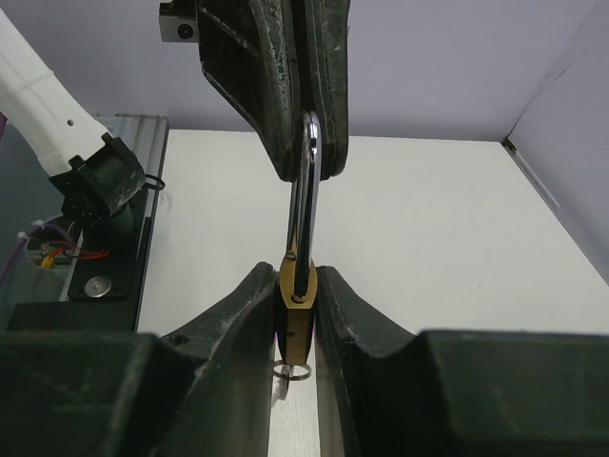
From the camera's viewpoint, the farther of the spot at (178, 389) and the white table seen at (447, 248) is the white table seen at (447, 248).
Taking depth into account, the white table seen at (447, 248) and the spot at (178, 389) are 609mm apart.
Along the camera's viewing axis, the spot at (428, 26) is 646mm out.
